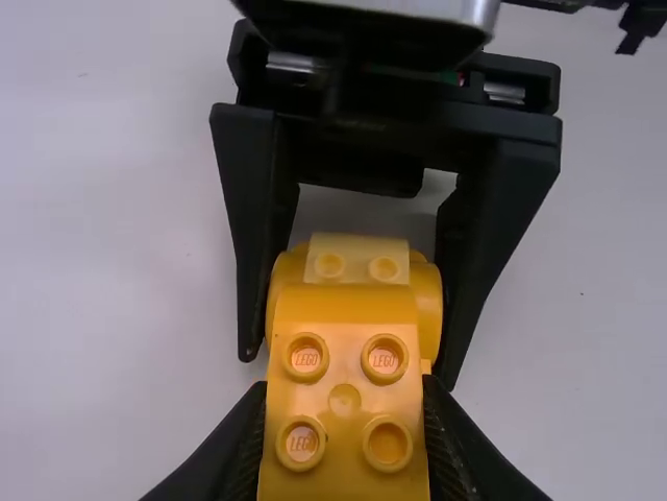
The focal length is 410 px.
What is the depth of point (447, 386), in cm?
12.9
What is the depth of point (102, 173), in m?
0.195
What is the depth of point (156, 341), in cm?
14.9
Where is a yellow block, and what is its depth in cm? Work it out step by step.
Pixel: (355, 312)
Edges: (269, 366), (421, 373)
Size in the image = √((421 - 269)² + (373 - 366)²) = 152 px
Actual size ≈ 3.2 cm
Depth = focal length · actual size / size in the image = 410 · 3.2 / 152 = 8.6 cm
